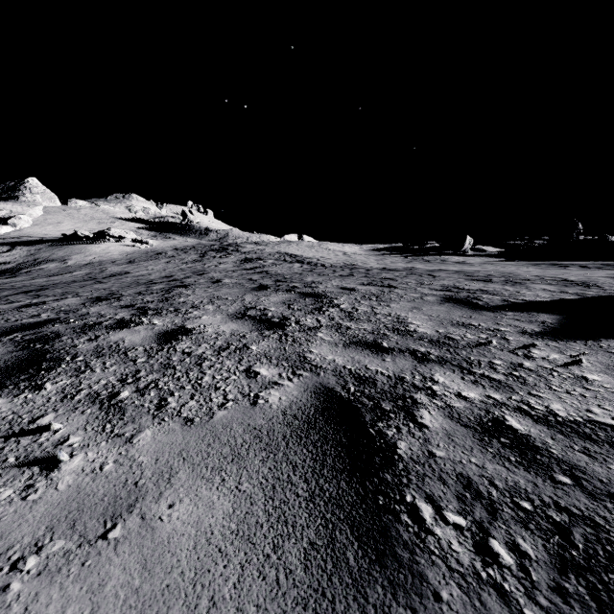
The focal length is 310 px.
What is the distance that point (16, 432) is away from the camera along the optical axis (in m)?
1.47

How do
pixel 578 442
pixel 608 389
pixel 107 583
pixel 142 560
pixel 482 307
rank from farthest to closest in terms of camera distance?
pixel 482 307 > pixel 608 389 > pixel 578 442 > pixel 142 560 > pixel 107 583

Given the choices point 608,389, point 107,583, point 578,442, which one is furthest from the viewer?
point 608,389

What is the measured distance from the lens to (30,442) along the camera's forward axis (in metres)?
1.39

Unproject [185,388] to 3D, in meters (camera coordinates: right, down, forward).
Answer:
(-0.76, 0.51, 1.93)

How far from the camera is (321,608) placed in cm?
74

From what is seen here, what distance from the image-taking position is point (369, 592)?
2.54ft

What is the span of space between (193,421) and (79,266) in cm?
2268

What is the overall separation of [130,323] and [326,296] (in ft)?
10.2

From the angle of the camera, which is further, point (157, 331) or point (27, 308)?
point (27, 308)

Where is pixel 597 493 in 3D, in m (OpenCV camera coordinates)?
(1.02, 0.66, 1.08)

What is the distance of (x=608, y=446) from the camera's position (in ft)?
4.40

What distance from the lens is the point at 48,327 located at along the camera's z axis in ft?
11.6

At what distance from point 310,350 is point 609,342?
2691mm

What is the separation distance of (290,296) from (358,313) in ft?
5.82

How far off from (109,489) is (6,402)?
3.95 ft

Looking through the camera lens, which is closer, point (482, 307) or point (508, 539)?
point (508, 539)

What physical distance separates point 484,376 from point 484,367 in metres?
0.17

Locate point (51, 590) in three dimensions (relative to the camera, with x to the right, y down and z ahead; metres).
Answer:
(-0.65, 0.72, 0.78)

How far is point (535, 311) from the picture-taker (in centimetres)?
409

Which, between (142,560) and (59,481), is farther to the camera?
(59,481)

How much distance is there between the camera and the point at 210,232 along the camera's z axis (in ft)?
188

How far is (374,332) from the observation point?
10.5 feet
